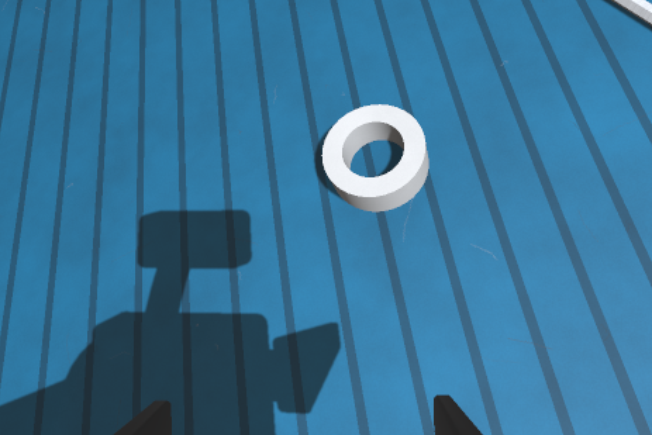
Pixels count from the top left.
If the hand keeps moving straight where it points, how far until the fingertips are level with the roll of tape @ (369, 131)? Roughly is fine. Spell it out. fifteen centimetres
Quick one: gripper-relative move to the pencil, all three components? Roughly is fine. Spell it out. right by seventeen centimetres, up by fourteen centimetres, forward by fifteen centimetres
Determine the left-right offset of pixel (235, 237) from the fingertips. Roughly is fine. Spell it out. left by five centimetres
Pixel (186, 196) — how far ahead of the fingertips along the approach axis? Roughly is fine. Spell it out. seventeen centimetres
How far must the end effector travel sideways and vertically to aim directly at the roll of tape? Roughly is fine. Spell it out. right by two centimetres, up by eight centimetres
